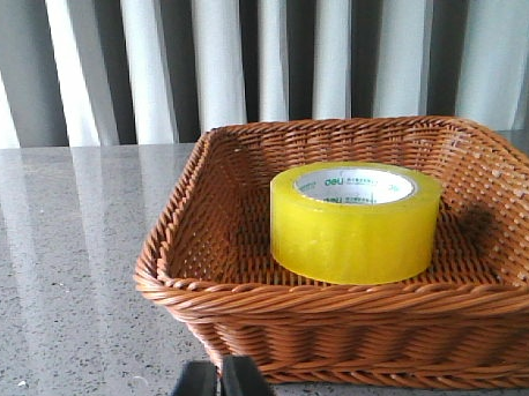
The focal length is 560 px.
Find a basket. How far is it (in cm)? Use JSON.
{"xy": [503, 308], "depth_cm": 22.8}
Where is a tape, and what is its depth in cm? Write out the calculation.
Position in the image: (351, 222)
Edge pixels: (270, 222), (436, 222)
Span in the image = 436 - 270 = 166 px
Actual span ~ 10.5 cm
Distance = focal length * actual span / span in the image = 560 * 10.5 / 166 = 35.4 cm
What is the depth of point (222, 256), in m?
0.39
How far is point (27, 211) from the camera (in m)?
0.55
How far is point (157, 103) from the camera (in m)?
0.75
